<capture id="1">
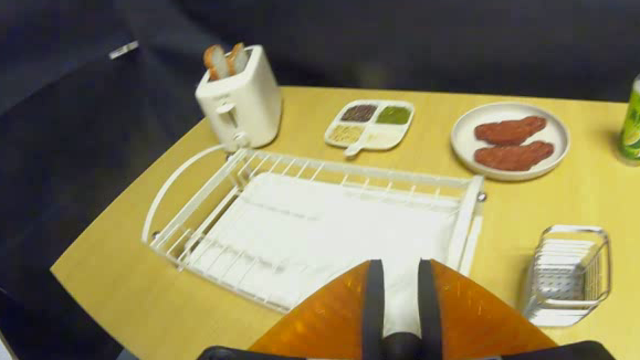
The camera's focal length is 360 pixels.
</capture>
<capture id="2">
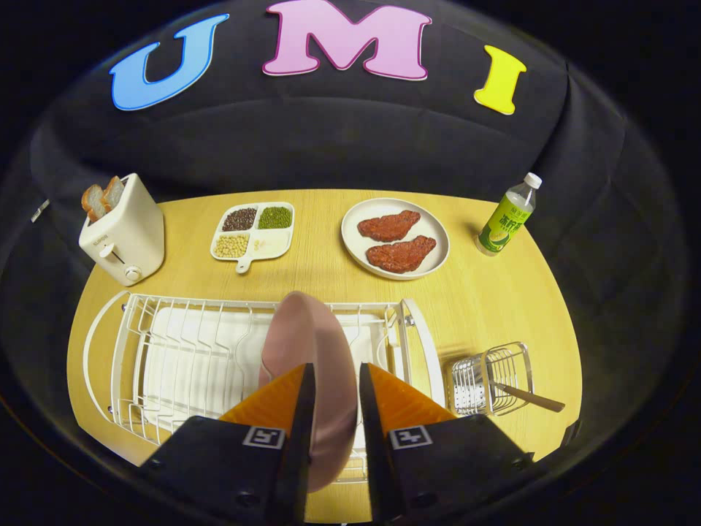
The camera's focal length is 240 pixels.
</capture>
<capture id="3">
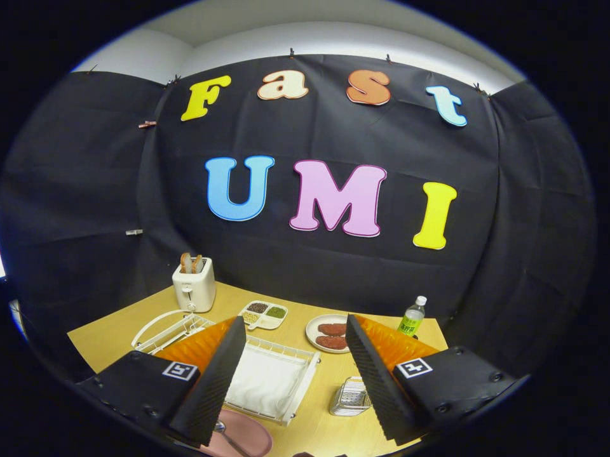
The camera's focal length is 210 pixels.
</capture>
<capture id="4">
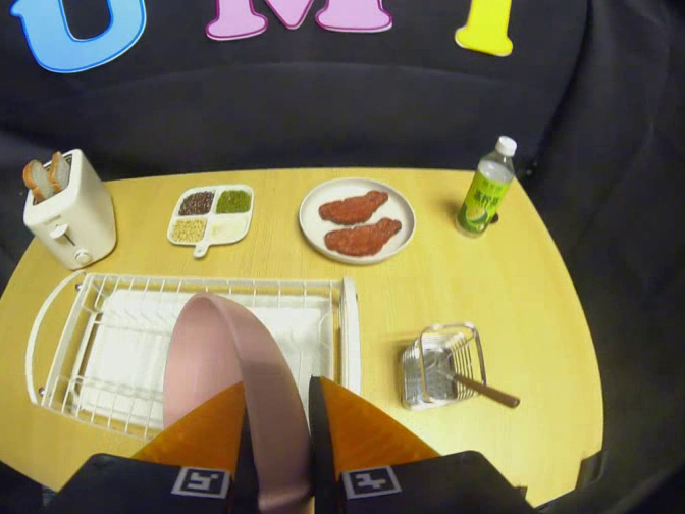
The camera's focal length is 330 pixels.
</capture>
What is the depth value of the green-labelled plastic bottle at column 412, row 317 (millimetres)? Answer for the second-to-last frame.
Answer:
about 459 mm
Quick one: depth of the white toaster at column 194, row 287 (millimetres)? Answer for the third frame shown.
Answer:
about 547 mm
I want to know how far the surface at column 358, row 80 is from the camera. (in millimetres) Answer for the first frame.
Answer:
about 804 mm
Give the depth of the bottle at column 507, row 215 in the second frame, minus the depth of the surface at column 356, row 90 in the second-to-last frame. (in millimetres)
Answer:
-287 mm
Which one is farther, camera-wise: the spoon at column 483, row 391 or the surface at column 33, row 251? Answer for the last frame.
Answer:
the surface at column 33, row 251
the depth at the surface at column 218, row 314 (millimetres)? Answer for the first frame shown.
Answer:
about 436 mm
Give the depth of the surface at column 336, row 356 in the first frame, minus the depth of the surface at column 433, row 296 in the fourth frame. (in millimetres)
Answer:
-400 mm
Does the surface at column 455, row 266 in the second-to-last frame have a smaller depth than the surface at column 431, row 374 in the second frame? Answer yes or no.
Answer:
no
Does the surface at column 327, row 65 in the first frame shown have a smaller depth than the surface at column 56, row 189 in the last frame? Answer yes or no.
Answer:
no
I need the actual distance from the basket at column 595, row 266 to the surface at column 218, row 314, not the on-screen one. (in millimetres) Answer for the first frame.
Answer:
about 444 mm
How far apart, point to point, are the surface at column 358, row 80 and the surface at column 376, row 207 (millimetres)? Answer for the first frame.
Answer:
about 437 mm
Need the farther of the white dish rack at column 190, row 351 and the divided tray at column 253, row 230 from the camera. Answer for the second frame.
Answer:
the divided tray
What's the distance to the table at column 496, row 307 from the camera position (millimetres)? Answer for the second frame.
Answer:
about 358 mm
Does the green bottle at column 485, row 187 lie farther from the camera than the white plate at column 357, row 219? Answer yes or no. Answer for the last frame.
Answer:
no
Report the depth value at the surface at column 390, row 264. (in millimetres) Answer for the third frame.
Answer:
about 725 mm
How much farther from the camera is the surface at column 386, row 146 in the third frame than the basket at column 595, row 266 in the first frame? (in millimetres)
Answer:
374 mm
